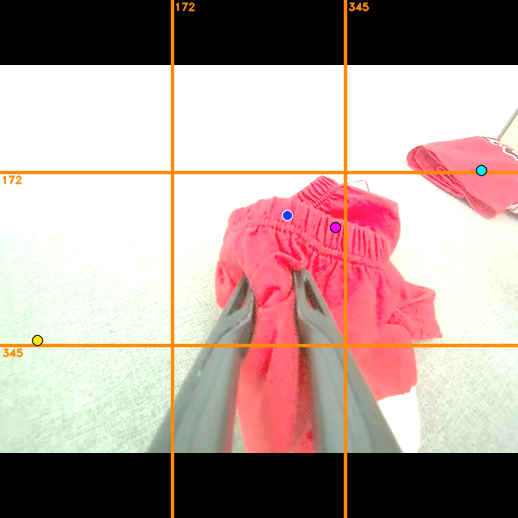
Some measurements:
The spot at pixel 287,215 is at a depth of 115 millimeters.
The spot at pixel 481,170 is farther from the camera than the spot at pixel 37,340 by 146 millimeters.
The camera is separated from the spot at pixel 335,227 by 118 millimeters.
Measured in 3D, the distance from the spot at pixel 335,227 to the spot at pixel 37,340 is 204 millimeters.
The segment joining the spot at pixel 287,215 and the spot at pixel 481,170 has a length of 358 millimeters.
